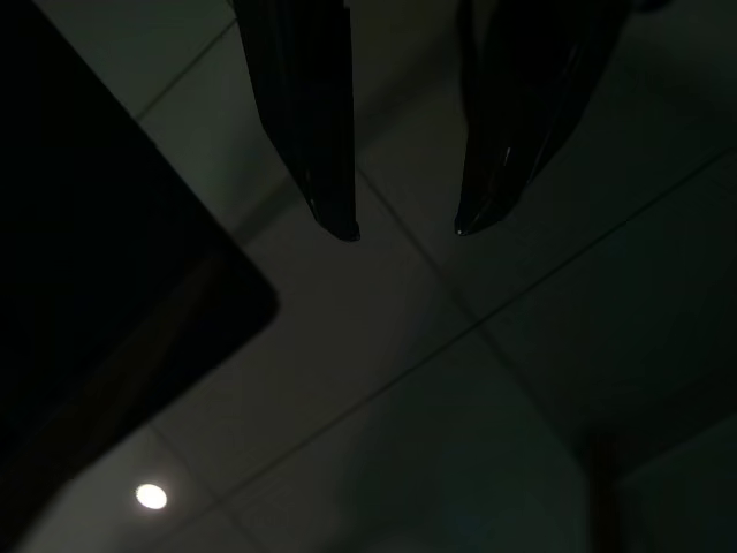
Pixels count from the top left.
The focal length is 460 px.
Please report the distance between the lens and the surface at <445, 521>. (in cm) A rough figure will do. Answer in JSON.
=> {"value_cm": 85}
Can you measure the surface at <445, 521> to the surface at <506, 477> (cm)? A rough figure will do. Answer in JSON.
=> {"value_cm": 14}
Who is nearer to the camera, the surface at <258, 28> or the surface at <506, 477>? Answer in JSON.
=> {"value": "surface at <258, 28>"}
